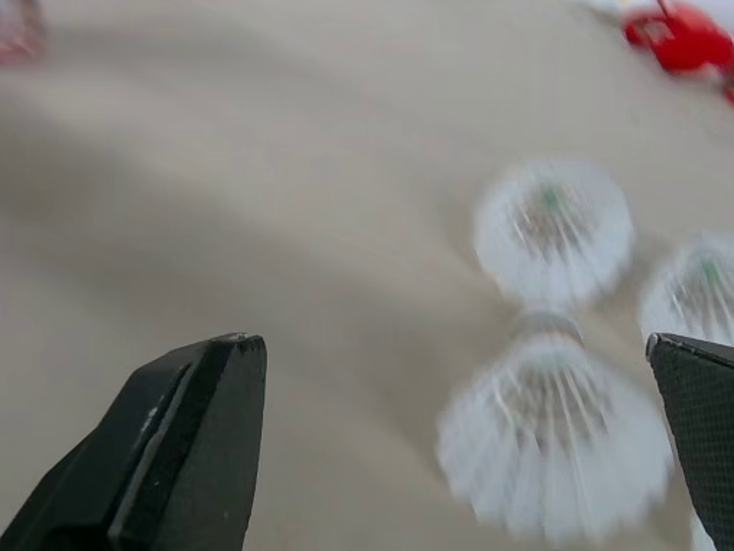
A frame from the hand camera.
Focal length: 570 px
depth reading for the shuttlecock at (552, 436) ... 0.182 m.
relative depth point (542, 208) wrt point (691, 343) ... 0.185 m.
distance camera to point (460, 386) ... 0.194 m.
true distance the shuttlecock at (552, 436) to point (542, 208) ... 0.130 m.
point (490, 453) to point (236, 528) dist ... 0.116 m.
